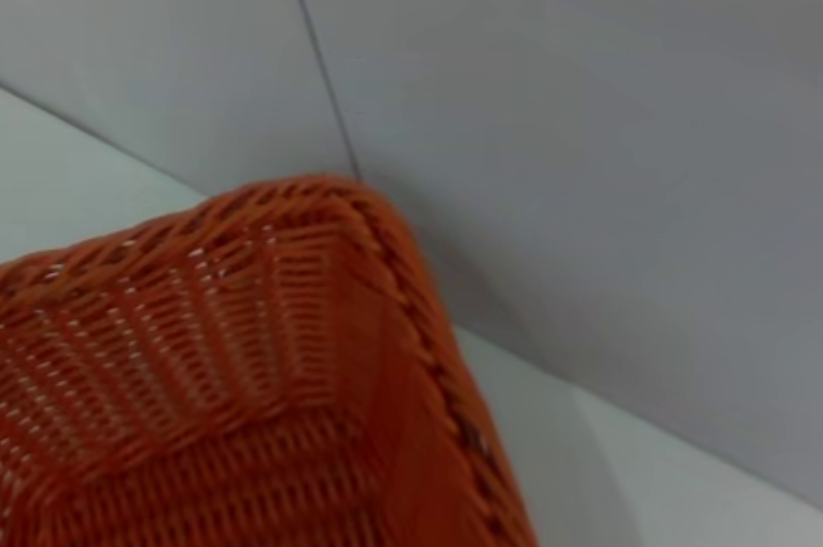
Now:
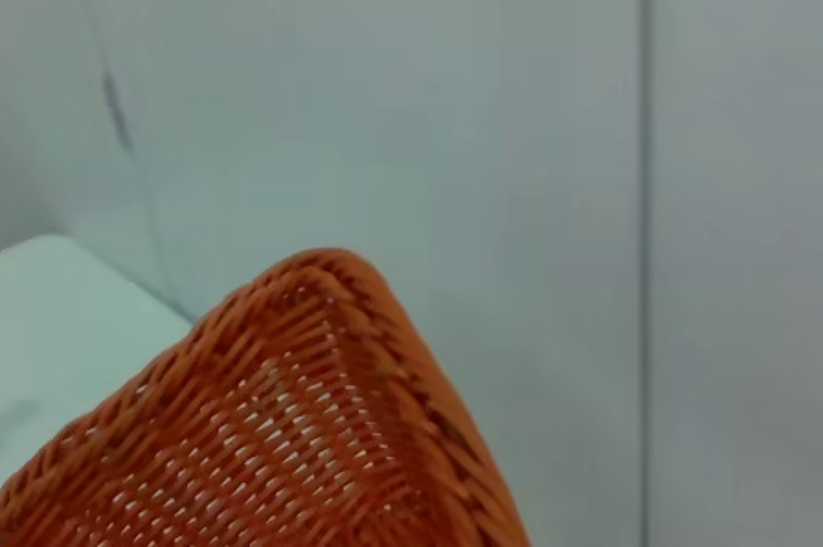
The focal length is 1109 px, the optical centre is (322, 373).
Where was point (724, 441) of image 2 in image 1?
[374, 45]
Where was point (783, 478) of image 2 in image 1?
[438, 73]
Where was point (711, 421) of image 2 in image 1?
[355, 25]
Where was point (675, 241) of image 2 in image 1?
out of view
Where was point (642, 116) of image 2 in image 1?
out of view
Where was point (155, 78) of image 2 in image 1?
out of view
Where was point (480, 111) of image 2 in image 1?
out of view
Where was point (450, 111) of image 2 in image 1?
out of view
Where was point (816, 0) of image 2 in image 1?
out of view
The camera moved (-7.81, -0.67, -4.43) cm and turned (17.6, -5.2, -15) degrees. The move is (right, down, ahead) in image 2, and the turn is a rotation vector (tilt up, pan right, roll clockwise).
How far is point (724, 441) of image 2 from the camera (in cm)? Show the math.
In image 1: (374, 45)
Lens distortion: small
Corrected for the turn = (374, 45) rotated by (-17.6, 5.2, 15) degrees = (509, 426)
Disparity in x = 509 - 724 = -215 px
Pixels from centre = 509 - 322 = 187 px
Depth = (focal length · move right - pixels from centre · move ahead) / disparity = (1109 · (-7.81) - 187 · (-4.43)) / (-215) = (-8661.29 - (-828.41)) / (-215) = -7832.88 / (-215) = 36.4 cm
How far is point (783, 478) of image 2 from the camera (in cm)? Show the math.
In image 1: (438, 73)
Lens distortion: small
Corrected for the turn = (438, 73) rotated by (-17.6, 5.2, 15) degrees = (565, 468)
Disparity in x = 565 - 783 = -218 px
Pixels from centre = 565 - 322 = 243 px
Depth = (focal length · move right - pixels from centre · move ahead) / disparity = (1109 · (-7.81) - 243 · (-4.43)) / (-218) = (-8661.29 - (-1076.49)) / (-218) = -7584.8 / (-218) = 34.8 cm
